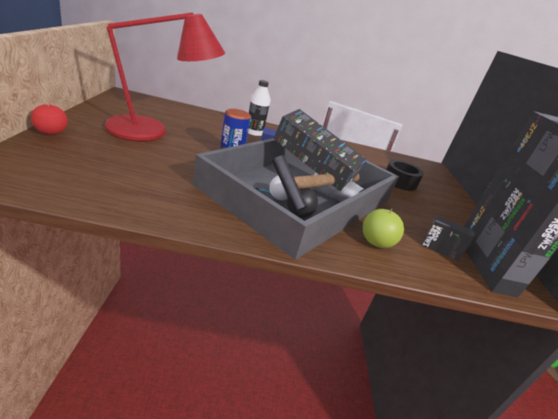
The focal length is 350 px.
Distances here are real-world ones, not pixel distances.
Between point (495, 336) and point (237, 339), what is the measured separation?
3.353ft

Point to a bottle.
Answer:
[259,108]

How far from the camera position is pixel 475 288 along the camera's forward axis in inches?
27.10

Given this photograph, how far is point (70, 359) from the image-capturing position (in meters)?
1.318

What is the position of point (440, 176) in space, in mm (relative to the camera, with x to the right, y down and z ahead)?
(537, -110, 1175)

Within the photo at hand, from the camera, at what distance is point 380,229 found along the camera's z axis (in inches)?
27.29

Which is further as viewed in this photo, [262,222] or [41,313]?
[41,313]

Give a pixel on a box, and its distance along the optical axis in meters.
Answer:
[448,238], 0.747 meters

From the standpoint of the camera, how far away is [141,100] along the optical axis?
3.812 ft

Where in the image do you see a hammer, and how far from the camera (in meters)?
(299, 182), 0.692 meters

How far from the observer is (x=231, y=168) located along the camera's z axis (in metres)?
0.838

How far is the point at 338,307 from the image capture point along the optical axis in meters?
1.843

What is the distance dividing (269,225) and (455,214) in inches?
22.53

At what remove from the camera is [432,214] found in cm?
92.4

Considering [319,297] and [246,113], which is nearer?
[246,113]

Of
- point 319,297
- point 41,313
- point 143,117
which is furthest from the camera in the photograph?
point 319,297

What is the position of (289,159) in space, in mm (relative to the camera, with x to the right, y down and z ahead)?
(29, -143, 1012)

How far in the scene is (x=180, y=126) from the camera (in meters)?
1.053

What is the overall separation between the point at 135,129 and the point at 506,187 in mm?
873

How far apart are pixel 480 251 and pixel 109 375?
129.7cm
